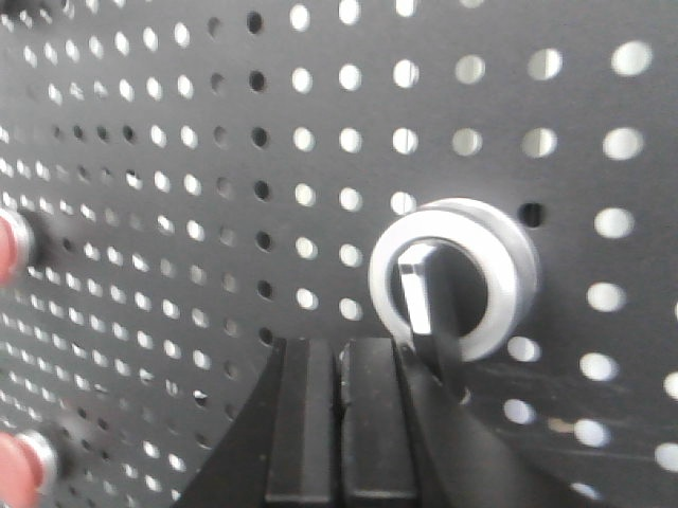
- Estimate how far the surface at (361, 233) lies from the surface at (445, 347) in the physical scene. In cm, please. Format: JSON
- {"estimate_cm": 4.5}
- Is the distance from the camera to the surface at (237, 262) greater than the distance to the surface at (666, 264)? Format: JSON
- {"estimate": true}
- am i right that the surface at (445, 347) is further from camera than the surface at (399, 185)
Format: JSON
- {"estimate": false}
- What's the distance to the surface at (361, 233) from the camera position? In cm, please. Format: JSON
- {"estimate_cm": 15.2}
- I'd like to know which is nearer the camera: the surface at (495, 355) or the surface at (263, 143). Format: JSON
- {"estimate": "surface at (495, 355)"}
- Roughly how far is the surface at (263, 143) from the surface at (237, 262) in the actual scene? In cm, please. Format: JSON
- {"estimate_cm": 4.2}
- Between the surface at (495, 355) and the surface at (399, 185), what's the distance? In cm, please. Format: JSON
- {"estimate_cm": 5.1}
